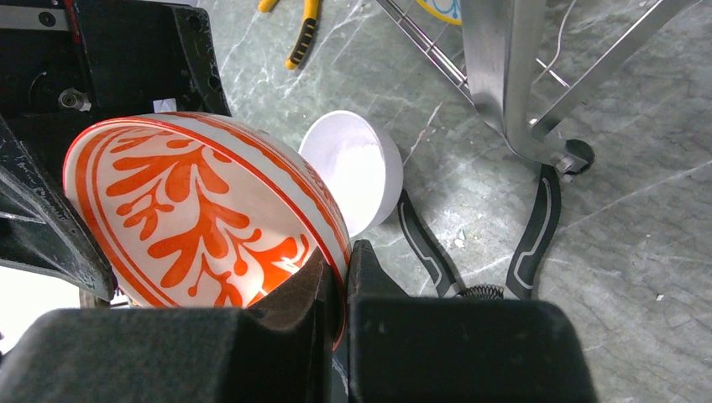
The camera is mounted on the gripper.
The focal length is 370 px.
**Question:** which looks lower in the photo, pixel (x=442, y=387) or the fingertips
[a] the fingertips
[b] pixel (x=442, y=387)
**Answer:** [b]

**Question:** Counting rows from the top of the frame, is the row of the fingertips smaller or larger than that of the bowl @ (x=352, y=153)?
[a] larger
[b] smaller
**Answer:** [a]

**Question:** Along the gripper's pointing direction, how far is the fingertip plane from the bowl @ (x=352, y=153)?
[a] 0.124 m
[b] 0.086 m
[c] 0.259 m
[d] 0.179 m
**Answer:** [d]

